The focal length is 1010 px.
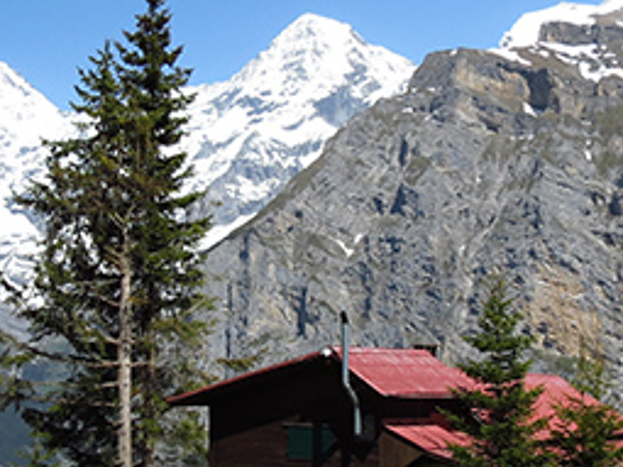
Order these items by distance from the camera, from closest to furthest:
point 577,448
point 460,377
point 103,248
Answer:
point 577,448
point 103,248
point 460,377

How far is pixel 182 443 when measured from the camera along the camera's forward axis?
39.7m

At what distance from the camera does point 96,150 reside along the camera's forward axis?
36.9 m

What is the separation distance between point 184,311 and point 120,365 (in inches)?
156

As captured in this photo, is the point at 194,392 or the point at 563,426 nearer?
the point at 563,426

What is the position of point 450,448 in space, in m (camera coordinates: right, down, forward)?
(3.62, 5.60, 25.98)

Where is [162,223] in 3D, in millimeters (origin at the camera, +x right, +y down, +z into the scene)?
(-5327, -310, 36998)

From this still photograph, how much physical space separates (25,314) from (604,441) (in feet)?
74.6

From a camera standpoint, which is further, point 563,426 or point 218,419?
point 218,419

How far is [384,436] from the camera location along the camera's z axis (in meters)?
36.4

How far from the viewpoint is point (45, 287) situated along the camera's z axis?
34.1m

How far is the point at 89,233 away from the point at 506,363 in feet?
54.3

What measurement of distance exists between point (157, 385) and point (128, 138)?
902 centimetres

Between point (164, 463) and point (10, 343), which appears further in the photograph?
point (164, 463)

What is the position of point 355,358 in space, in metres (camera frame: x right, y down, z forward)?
(1.71, 4.81, 38.77)

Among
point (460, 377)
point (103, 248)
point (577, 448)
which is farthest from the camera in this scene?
point (460, 377)

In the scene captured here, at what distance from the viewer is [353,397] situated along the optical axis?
36165mm

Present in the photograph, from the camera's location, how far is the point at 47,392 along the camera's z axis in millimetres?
35737

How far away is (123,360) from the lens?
113 ft

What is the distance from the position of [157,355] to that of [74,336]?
294cm

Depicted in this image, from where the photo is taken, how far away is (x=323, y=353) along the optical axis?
37.1m

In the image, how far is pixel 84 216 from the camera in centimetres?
3573

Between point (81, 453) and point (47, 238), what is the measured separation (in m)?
8.32
